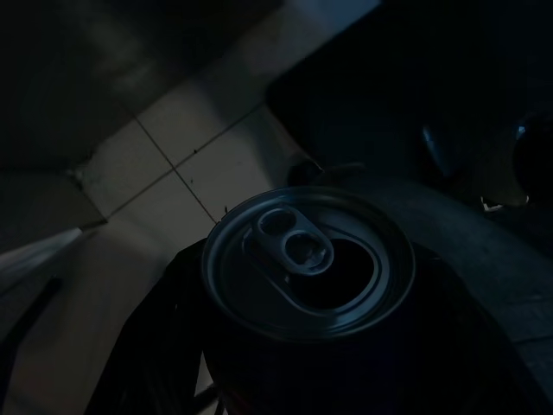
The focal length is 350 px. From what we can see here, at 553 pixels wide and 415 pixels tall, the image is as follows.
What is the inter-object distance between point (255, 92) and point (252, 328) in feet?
1.665

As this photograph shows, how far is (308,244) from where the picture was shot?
79 mm

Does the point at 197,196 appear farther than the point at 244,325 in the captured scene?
Yes

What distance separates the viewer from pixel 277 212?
85 millimetres

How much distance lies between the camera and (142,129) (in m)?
0.557

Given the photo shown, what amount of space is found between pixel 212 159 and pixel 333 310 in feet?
1.699

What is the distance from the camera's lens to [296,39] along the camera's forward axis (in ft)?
1.675

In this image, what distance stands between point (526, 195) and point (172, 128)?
0.481 metres

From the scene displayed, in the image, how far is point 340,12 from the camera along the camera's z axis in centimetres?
50.2

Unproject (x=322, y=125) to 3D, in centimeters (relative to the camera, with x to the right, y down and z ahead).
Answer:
(7.1, -12.7, 53.0)

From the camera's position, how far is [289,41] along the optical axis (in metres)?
0.511

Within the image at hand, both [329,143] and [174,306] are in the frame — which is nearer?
[174,306]

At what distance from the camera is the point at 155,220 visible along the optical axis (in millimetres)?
584

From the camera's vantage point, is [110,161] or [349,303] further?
[110,161]

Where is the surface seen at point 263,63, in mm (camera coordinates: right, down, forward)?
(-20, -219, 520)

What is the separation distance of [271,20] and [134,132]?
278 mm

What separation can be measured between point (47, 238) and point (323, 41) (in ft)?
1.486

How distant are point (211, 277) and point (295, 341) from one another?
23mm

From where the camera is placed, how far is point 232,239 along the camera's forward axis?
83 mm

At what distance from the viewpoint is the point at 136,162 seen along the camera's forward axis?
0.569 metres

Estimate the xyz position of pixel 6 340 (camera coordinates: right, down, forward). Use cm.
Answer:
(-34.3, 16.8, 43.3)
